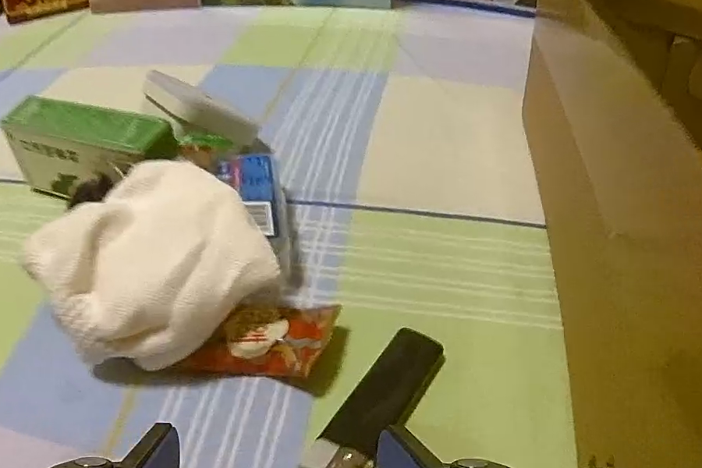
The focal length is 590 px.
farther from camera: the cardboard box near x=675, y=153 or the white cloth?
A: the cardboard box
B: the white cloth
B: the white cloth
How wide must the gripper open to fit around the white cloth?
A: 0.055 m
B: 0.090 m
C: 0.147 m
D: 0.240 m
B: 0.090 m
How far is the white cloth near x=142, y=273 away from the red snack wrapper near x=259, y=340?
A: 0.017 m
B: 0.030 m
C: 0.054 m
C: 0.054 m
